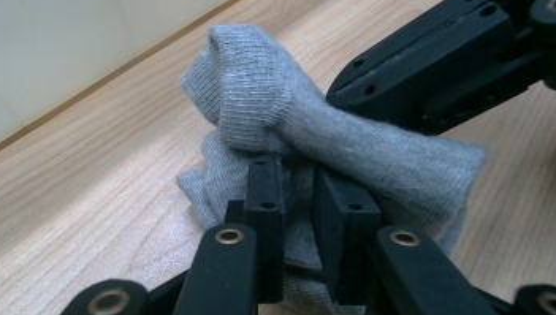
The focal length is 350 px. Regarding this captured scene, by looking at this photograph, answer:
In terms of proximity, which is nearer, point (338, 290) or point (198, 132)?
point (338, 290)

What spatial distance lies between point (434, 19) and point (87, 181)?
123 mm

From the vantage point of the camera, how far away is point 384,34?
189mm

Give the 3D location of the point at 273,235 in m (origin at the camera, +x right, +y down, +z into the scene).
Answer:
(-0.001, 0.015, 0.067)

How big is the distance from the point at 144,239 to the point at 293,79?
0.073 m

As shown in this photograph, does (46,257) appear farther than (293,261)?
Yes

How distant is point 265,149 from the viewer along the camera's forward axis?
9.3cm

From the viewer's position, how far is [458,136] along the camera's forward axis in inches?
5.78

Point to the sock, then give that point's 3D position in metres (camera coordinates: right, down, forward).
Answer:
(260, 100), at (-0.004, -0.014, 0.086)

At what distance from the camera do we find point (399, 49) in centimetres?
8.0

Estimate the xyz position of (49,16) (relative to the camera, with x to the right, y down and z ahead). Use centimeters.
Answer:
(-8.1, -5.0, 11.9)

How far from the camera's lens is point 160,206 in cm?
12.1

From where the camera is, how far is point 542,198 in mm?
130

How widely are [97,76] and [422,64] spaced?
0.135m

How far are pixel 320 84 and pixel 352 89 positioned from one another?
0.086 m

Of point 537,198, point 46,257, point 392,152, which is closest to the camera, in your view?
point 392,152

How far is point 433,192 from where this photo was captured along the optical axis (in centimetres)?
6.9

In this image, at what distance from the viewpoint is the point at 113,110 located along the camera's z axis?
147 millimetres
